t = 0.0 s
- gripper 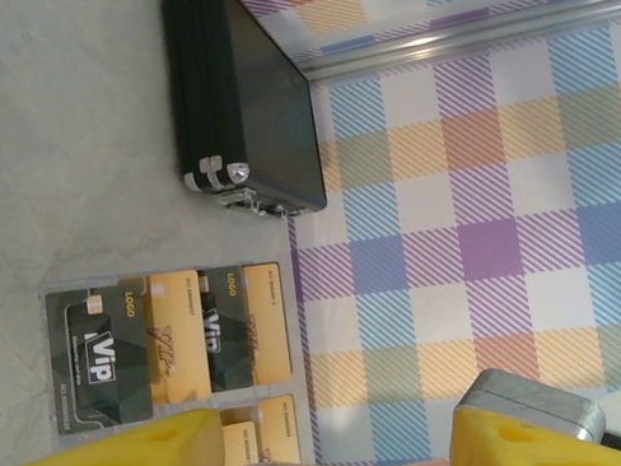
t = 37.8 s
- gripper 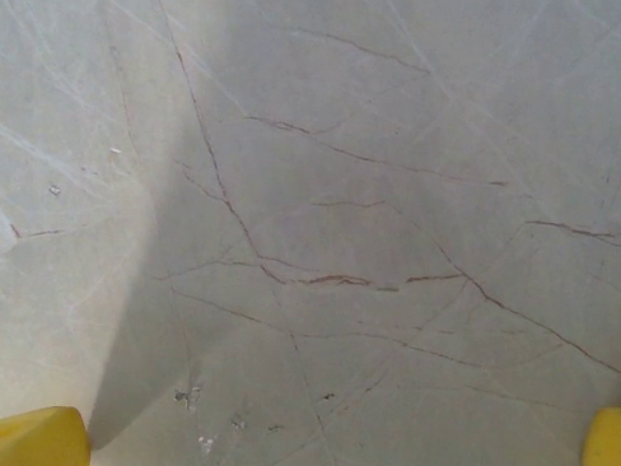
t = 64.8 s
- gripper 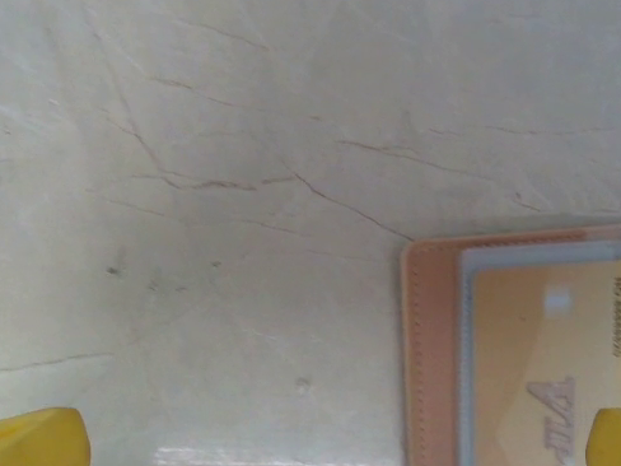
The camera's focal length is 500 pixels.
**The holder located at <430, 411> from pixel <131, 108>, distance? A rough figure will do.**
about 5 inches

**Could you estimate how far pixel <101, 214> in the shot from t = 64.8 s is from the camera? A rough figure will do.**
about 5 inches

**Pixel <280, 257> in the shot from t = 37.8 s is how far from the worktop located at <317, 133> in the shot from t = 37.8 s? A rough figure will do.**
about 1 inch

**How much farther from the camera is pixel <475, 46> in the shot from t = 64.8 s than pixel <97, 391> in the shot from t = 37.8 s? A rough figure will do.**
2 inches

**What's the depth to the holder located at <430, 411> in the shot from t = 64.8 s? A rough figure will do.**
about 6 inches

